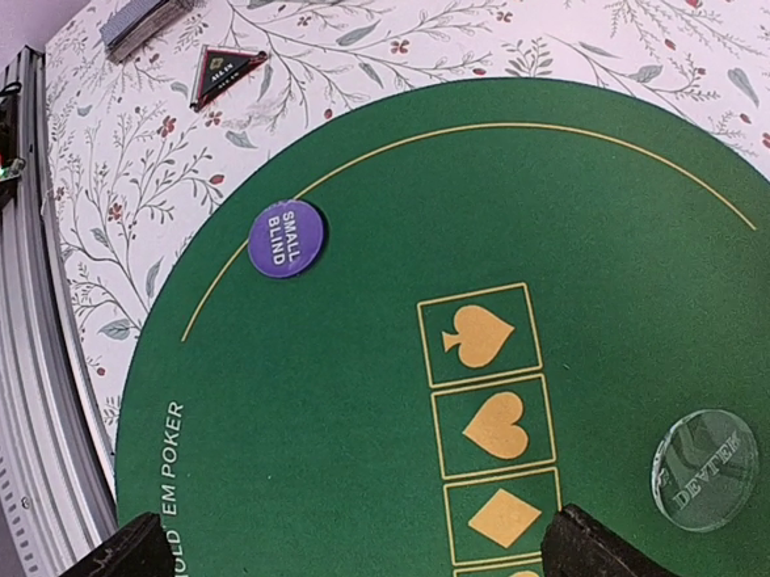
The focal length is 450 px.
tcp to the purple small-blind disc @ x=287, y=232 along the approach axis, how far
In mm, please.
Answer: 180 millimetres more.
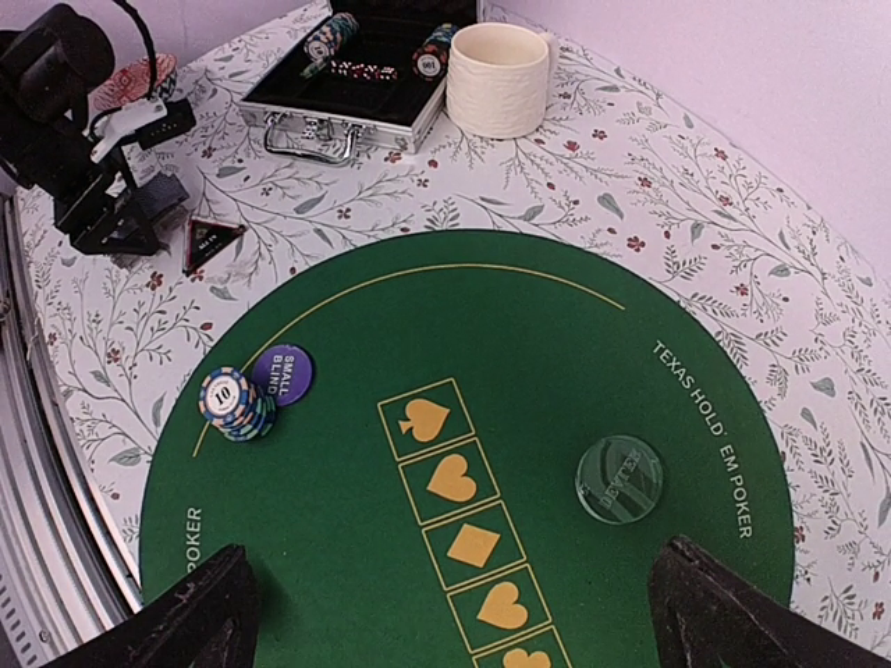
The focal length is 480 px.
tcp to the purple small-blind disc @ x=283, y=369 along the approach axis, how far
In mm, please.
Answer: 222 millimetres more.
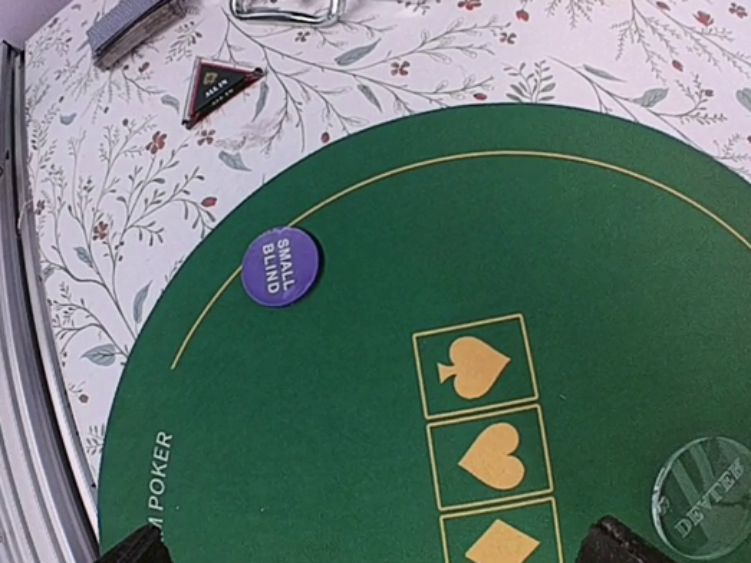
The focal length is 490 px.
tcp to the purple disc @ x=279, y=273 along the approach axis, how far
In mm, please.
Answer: 186 millimetres more.
